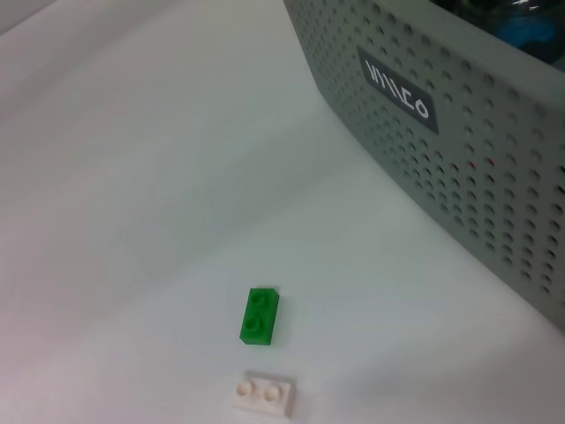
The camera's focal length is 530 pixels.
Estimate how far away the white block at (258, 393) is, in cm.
27.4
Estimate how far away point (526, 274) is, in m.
0.237
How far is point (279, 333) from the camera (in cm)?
30.3
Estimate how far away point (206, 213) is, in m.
0.373
